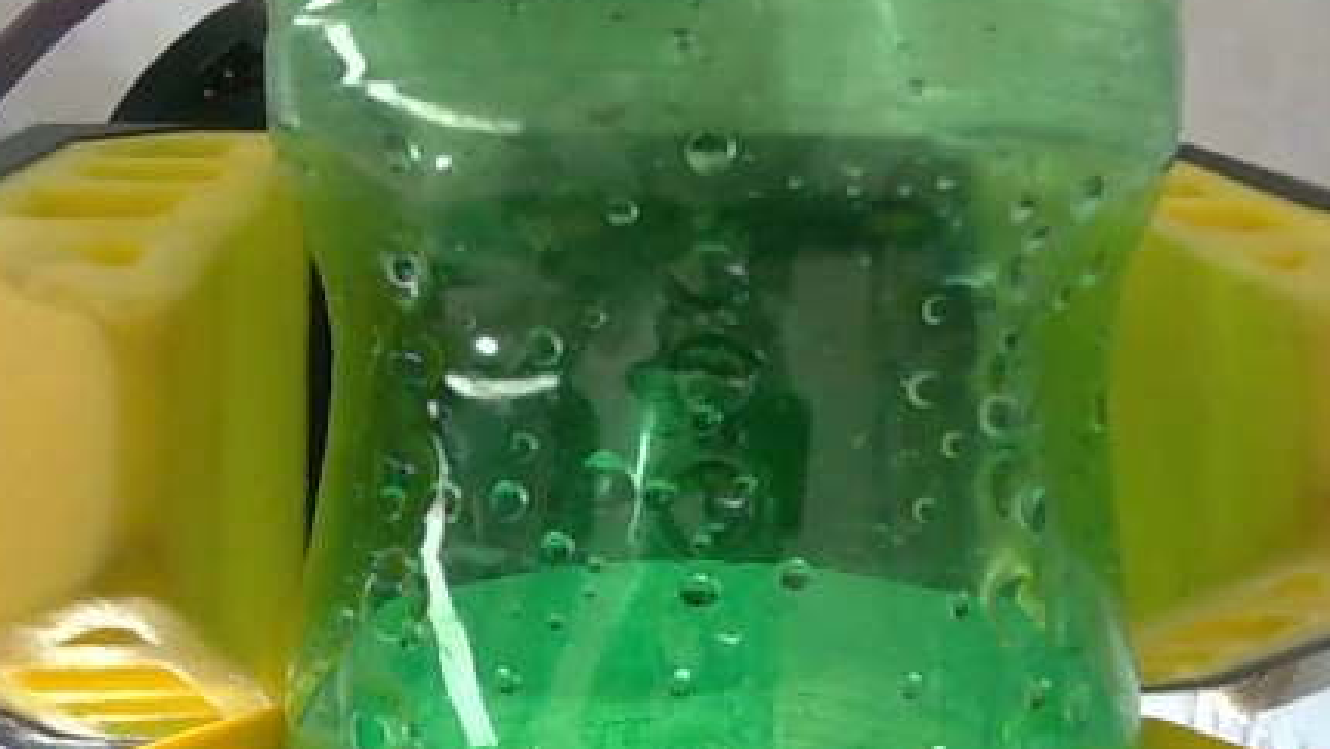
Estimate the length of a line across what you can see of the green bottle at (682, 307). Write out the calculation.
Physical size ~ 5.2 cm
Edge pixels: (332, 307), (1111, 307)
Size in pixels = 1111 - 332 = 779 px
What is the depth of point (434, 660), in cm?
7.0
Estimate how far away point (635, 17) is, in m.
0.072
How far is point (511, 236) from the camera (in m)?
0.074
